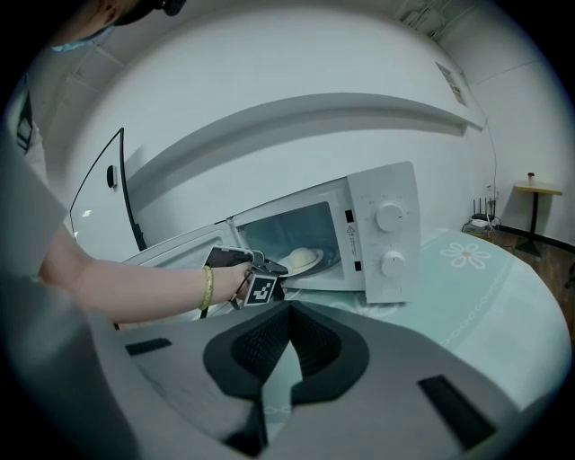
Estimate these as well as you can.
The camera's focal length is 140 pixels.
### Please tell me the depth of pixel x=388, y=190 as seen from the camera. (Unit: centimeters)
approx. 16.6 centimeters

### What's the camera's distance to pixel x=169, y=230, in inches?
approx. 28.9 inches

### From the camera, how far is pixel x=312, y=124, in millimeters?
approx. 686 millimeters

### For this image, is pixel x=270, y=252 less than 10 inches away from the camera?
no

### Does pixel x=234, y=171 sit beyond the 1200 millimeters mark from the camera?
no

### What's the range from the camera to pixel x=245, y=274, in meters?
approx. 0.230 meters

